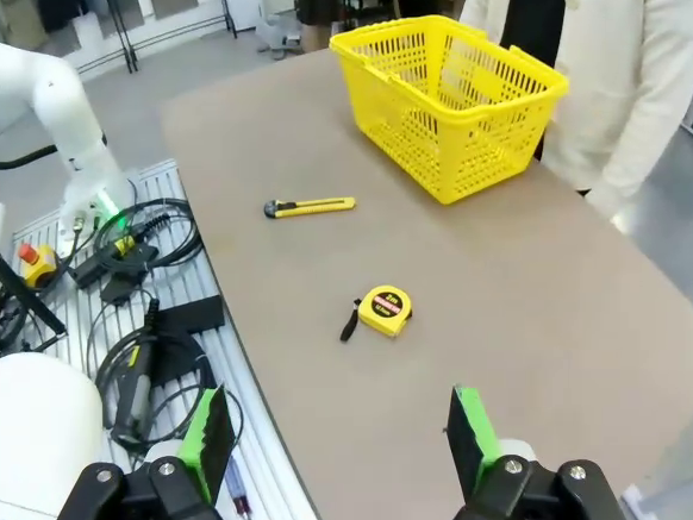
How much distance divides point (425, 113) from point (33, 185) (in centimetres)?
304.7

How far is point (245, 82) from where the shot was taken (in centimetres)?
102.2

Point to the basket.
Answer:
(447,99)

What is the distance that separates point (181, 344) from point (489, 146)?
0.58 metres

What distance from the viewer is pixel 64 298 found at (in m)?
0.78

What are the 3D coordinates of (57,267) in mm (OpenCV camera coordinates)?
(-639, 14, 808)

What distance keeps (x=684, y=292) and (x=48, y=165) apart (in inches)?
158.86

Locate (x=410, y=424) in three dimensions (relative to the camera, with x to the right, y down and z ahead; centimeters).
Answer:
(7.1, 18.1, 44.9)

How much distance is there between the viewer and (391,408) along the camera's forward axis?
463mm

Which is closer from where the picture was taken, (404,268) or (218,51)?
(404,268)

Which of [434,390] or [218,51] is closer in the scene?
[434,390]

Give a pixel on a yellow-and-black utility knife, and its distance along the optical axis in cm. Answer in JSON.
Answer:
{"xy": [308, 207], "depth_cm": 67.2}

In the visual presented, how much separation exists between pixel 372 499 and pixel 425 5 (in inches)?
92.93

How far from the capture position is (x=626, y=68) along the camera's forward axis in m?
0.58

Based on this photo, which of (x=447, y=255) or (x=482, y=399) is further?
(x=447, y=255)

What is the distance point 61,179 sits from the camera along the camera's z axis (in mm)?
2474

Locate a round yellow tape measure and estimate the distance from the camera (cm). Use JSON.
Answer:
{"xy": [385, 308], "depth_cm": 52.7}

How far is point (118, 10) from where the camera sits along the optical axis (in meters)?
3.42

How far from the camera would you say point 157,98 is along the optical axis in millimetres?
3100

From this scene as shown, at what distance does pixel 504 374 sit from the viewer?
0.48 metres
